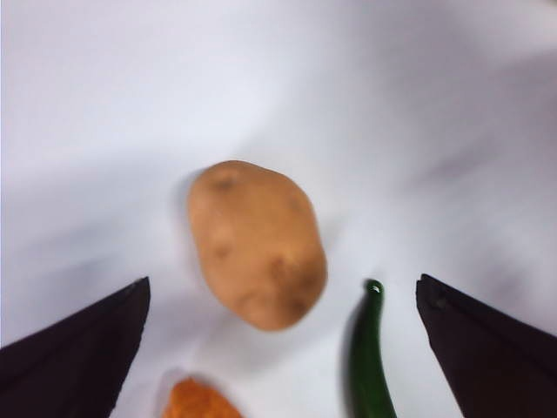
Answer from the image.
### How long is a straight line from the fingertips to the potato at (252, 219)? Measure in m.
approx. 0.060 m

